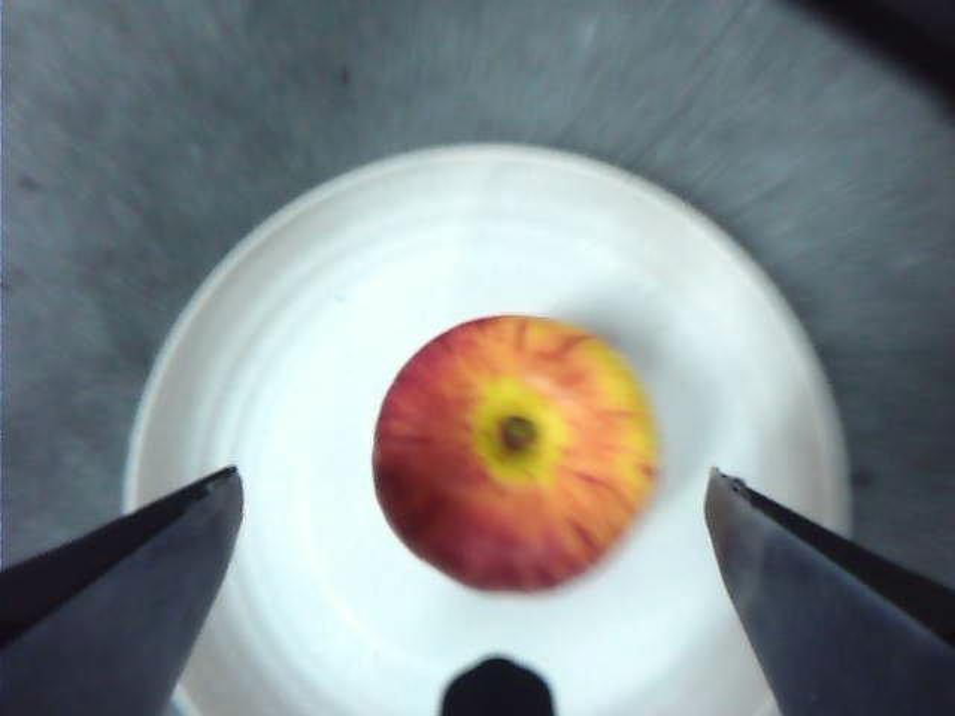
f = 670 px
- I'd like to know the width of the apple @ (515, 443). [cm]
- 6.3 cm
